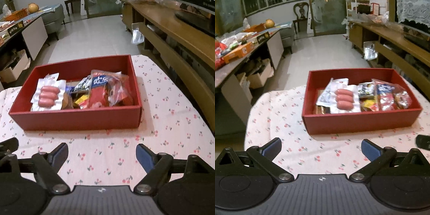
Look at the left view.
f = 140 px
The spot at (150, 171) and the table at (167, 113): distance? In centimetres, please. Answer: around 27.1 cm
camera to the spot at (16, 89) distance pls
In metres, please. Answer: around 0.439 m
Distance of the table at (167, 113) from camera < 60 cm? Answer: yes
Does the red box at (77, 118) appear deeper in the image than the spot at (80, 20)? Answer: no
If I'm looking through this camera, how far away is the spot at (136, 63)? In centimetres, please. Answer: around 45.9 cm
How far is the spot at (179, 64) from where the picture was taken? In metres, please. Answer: around 0.402 m
